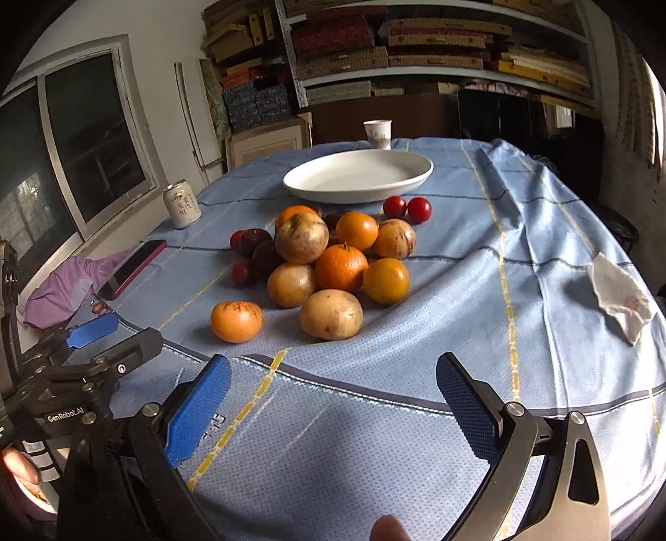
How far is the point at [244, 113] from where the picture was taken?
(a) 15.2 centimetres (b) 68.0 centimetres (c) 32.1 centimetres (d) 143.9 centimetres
d
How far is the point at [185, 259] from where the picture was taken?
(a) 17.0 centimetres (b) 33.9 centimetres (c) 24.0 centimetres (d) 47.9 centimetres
b
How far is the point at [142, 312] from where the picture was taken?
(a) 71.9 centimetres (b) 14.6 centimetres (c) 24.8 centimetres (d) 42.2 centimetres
c
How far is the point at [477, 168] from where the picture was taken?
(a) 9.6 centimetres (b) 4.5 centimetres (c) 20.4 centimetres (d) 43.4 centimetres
d
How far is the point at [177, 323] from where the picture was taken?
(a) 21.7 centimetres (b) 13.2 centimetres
a
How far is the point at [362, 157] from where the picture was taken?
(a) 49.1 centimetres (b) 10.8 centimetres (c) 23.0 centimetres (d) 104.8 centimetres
a
